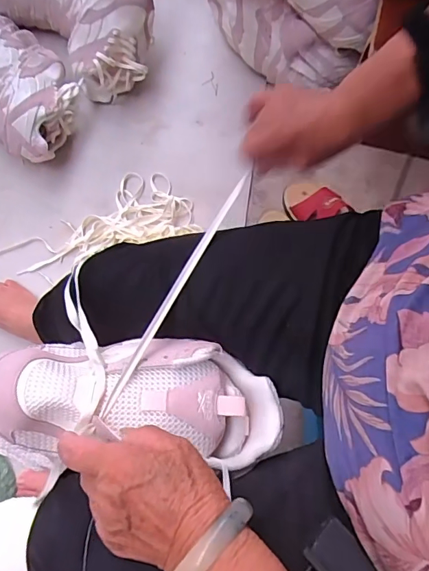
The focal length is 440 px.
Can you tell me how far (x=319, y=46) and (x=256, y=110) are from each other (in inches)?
18.61

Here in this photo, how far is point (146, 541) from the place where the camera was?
269 mm

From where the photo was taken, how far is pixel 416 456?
27.4 centimetres

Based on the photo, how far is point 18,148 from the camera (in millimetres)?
757

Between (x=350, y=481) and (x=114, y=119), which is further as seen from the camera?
(x=114, y=119)

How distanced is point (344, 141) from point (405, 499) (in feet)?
0.904

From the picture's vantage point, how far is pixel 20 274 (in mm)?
773

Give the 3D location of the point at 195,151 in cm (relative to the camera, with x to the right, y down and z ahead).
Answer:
(-3.8, -26.7, 86.0)

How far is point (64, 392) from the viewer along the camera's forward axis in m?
0.340

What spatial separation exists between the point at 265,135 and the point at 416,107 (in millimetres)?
123

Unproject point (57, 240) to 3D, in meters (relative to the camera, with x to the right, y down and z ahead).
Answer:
(-0.291, -0.084, 0.790)

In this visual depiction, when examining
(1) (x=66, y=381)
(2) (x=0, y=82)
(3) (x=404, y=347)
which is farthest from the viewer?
(2) (x=0, y=82)

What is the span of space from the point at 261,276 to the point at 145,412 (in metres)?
0.147

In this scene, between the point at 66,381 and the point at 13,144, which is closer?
the point at 66,381

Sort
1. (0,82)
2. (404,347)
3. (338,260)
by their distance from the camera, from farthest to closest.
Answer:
(0,82) > (338,260) > (404,347)

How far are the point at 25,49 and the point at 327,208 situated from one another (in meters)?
0.622

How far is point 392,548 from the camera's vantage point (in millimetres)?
288

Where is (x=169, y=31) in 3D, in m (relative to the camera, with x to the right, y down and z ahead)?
(-0.096, -0.546, 0.905)

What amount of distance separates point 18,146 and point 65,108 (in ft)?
0.386

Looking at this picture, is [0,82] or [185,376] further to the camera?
[0,82]

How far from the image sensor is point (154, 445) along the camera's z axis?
0.300 m

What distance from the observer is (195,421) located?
0.356 metres

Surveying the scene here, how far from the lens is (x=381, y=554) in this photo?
297 mm
